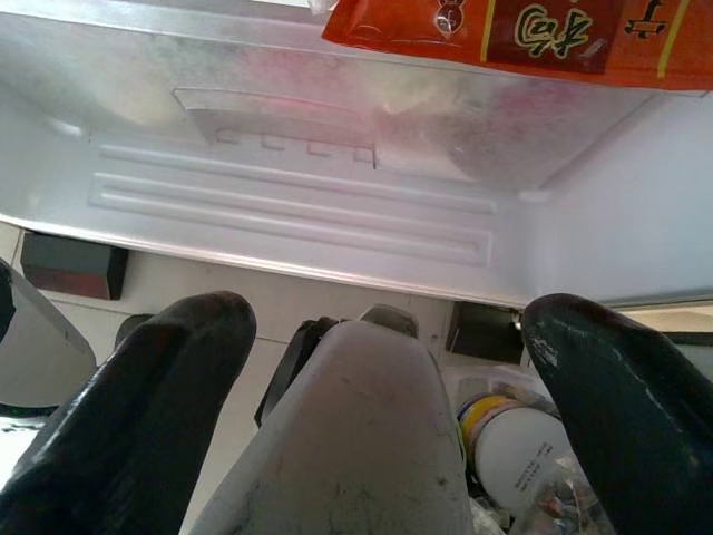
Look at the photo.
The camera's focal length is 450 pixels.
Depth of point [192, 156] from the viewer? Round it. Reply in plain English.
It's roughly 19 inches from the lens.
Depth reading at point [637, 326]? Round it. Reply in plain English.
Estimated at 3 inches.
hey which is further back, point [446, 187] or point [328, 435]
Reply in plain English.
Point [446, 187] is more distant.
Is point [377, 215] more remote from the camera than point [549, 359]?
yes
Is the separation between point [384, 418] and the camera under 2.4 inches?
no
